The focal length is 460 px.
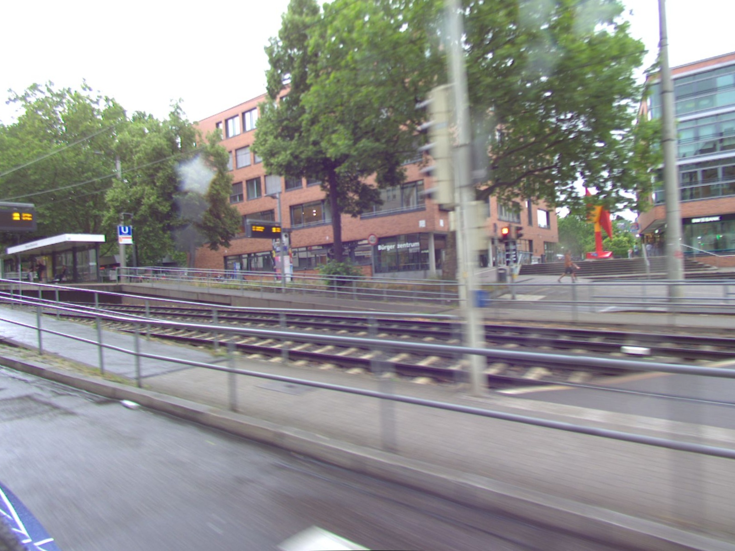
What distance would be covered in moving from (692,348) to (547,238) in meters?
50.3

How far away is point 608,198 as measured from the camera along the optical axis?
1896cm

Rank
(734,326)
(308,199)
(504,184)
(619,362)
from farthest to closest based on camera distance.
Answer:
(308,199) > (504,184) > (734,326) > (619,362)

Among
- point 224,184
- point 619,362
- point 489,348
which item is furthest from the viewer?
point 224,184

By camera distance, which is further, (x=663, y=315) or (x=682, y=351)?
(x=663, y=315)

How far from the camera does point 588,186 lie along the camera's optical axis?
72.5 ft

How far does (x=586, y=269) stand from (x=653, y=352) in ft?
82.9

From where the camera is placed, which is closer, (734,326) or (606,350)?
(606,350)

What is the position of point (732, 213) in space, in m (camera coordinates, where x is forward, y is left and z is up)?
(34.38, -27.52, 4.54)

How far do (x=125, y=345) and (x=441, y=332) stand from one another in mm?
7375

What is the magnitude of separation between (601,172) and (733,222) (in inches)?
867

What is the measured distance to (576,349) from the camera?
343 inches

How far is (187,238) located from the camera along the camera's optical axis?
35544mm

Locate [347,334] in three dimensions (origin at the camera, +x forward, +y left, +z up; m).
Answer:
(11.98, 0.52, -1.49)

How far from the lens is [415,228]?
33.6 meters

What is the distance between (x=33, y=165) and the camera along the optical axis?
35.7m

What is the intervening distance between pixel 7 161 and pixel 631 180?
4240cm

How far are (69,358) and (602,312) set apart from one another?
13.3 meters

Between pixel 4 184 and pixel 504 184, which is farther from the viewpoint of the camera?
pixel 4 184

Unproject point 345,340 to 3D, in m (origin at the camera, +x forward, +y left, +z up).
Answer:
(10.94, 0.52, -1.52)

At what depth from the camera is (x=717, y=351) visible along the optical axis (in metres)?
7.50

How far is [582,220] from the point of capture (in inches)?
909

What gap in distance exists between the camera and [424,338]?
35.5 ft
